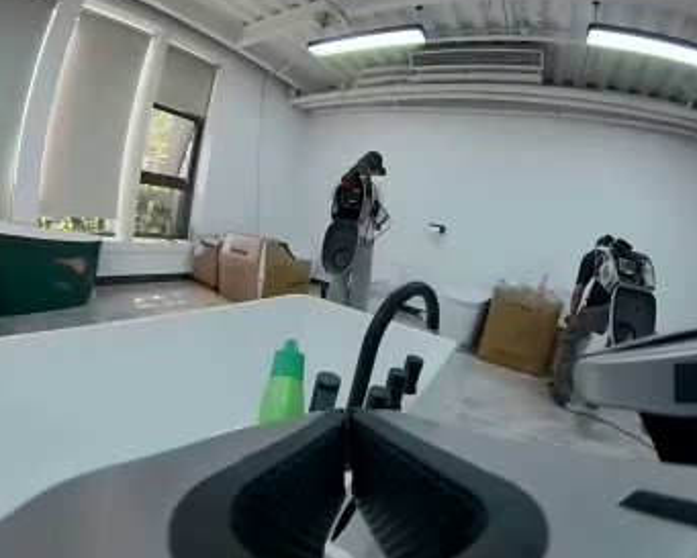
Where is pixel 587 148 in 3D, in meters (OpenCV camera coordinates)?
(2.471, -1.321, 2.555)

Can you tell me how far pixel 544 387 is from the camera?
2.089m

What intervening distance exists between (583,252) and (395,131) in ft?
8.266

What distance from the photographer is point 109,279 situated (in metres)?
2.513

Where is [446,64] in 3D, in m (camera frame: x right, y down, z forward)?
(0.943, -2.041, 2.491)

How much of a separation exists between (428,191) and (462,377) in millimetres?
2125

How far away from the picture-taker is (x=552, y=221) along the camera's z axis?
280.4 cm

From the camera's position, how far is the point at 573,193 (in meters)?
2.678

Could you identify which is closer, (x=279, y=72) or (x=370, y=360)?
(x=370, y=360)

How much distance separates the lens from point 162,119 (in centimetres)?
274.4

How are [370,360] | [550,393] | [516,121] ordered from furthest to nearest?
[516,121] > [550,393] > [370,360]

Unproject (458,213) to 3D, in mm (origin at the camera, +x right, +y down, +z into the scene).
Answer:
(1219, -716, 3248)

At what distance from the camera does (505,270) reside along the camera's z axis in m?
3.069

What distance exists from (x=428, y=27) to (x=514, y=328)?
2795mm

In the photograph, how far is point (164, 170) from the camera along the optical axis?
2.973 m

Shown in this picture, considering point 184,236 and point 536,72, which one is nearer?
point 536,72

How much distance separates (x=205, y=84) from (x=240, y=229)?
5.879 ft

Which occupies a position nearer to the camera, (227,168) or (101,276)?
(101,276)

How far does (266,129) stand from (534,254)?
3533mm

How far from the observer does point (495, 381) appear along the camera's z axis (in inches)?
84.34

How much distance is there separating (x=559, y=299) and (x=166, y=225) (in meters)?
4.032

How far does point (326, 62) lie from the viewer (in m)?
3.260

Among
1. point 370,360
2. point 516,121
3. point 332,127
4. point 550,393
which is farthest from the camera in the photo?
point 332,127
